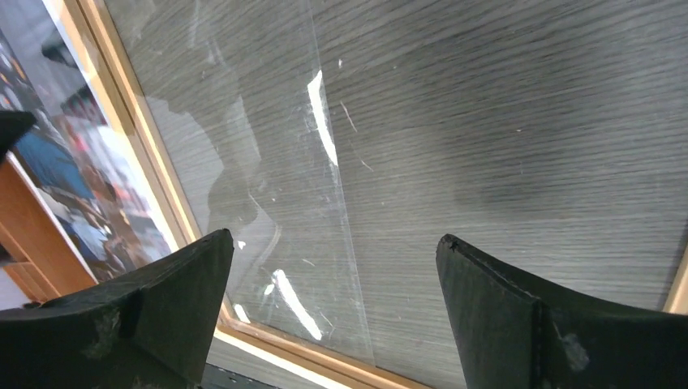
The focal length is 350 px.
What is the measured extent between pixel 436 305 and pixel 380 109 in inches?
4.61

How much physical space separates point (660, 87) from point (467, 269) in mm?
83

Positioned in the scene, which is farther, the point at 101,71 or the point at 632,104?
the point at 101,71

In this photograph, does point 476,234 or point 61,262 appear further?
point 61,262

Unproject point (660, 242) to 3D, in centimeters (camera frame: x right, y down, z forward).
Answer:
(12.0, 1.6, 13.0)

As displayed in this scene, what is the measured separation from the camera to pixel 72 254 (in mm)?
507

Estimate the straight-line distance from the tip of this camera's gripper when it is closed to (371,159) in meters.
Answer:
0.050

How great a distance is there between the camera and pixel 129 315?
78mm

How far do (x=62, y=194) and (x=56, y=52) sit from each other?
8.57 inches

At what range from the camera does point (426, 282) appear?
0.198 m

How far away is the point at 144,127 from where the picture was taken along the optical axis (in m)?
0.251

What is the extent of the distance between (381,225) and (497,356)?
0.348 ft

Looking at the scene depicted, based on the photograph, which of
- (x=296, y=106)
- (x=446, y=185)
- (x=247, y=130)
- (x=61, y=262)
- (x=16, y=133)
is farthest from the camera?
(x=61, y=262)

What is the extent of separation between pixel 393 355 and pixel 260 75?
0.668ft

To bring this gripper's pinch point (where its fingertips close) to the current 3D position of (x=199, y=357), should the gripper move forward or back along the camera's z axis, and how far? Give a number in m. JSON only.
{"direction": "back", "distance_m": 0.032}

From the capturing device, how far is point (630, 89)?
112 mm

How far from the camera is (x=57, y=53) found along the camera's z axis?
0.868ft

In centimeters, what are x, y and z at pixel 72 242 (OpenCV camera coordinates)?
(-37.6, 6.2, 48.8)

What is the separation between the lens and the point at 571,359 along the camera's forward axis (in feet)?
0.210

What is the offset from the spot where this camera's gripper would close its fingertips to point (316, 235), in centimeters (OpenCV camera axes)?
(-1.2, 0.5, 7.6)

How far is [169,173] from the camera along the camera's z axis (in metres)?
0.270

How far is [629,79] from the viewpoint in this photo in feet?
0.365

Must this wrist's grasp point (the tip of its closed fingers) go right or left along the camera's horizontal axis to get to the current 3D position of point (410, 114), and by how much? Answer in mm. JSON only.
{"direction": "right", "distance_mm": 34}

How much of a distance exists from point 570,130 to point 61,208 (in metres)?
0.540

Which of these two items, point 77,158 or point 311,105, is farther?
point 77,158

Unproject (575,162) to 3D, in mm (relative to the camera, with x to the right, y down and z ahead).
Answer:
(89, -14, 131)

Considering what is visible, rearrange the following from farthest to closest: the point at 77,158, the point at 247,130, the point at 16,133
the point at 77,158 → the point at 16,133 → the point at 247,130
